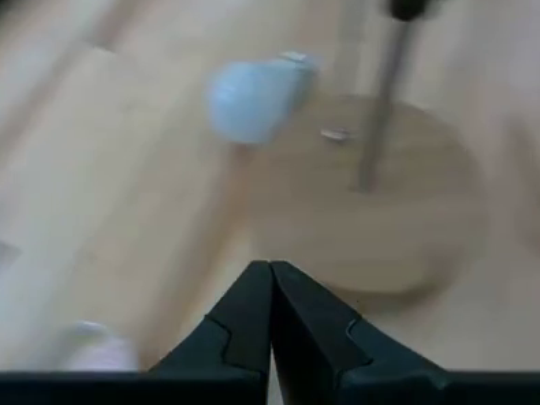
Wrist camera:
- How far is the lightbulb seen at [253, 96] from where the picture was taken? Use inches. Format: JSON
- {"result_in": 12}
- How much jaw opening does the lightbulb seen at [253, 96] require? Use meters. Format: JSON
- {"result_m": 0.05}
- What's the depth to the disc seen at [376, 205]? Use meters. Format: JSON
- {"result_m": 0.26}
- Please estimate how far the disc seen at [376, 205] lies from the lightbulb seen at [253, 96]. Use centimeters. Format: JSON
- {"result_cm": 11}
